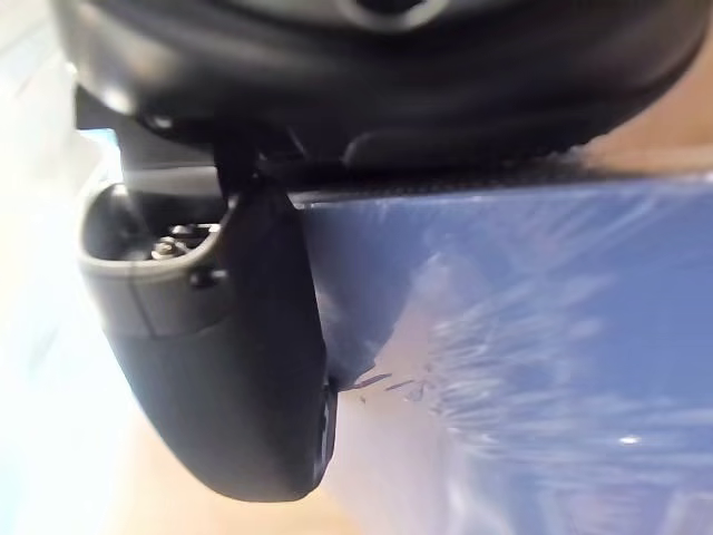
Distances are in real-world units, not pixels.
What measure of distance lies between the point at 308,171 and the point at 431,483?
0.540 feet

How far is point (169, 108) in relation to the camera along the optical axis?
4.9cm

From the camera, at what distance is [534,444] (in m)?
0.119

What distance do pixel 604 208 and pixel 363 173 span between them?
46 millimetres

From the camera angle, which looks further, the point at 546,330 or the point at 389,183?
the point at 546,330

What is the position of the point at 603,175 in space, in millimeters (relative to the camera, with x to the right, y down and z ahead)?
(45, -18, 63)

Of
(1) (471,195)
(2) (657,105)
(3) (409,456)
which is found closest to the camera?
(1) (471,195)

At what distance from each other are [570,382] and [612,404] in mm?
13

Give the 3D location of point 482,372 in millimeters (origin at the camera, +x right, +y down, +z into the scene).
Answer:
(39, 33, 110)

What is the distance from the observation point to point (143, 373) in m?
0.066

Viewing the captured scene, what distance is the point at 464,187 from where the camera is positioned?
0.068 m

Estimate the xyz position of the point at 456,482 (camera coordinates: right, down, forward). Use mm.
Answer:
(41, 94, 151)

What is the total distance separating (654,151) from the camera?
8.5cm

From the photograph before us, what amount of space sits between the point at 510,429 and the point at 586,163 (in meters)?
0.094

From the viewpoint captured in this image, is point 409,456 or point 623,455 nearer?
point 623,455

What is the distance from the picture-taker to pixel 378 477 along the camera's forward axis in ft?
0.587

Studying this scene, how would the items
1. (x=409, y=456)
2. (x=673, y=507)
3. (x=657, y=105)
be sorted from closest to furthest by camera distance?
(x=657, y=105) → (x=673, y=507) → (x=409, y=456)

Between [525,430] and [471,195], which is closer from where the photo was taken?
[471,195]

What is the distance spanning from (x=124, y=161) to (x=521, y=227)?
0.086 metres

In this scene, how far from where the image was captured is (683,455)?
0.106 meters

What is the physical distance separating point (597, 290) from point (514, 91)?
2.58 inches

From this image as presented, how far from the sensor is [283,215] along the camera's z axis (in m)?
0.070

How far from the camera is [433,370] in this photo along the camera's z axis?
116 millimetres
